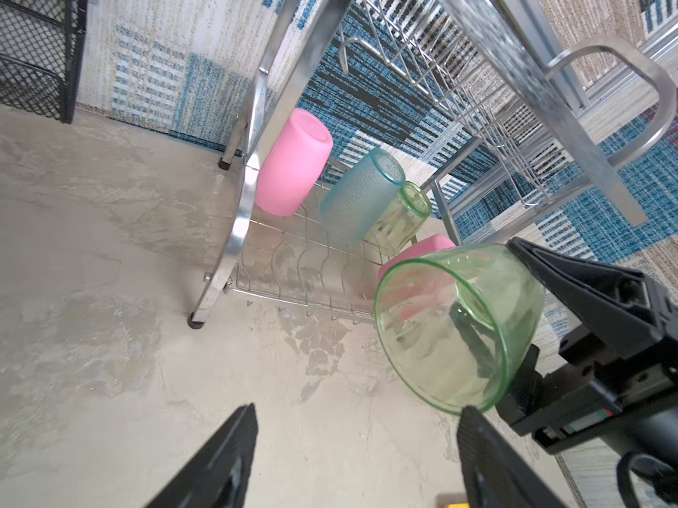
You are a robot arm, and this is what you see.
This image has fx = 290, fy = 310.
Work out how far left or right the teal cup at <357, 195> is from the claw. (Unit: centimetres) Use signs: + is right. -> +0.6
Work out how far left or right the pink cup at <292, 161> is from the claw. (Unit: centimetres) Positive means right. -> -6.6
Work out how far left or right the green cup at <402, 218> is from the claw. (Unit: centimetres) Use signs: + is right. -> +7.2
Need the vertical delta between the gripper's pointing axis and the pink cup at <292, 161> in tool coordinates. (Unit: centimetres) Positive means up. -> +2.8
How far should the end effector advance along its axis to be level with the pink cup at <292, 161>? (Unit: centimetres) -> 27.1
Along the gripper's forward direction, how far do the fingertips have left to the green cup at <402, 218>? (Unit: centimetres) -> 34.6
How far must the end effector move forward until its tips are level with the teal cup at <357, 195>? (Unit: centimetres) -> 31.0
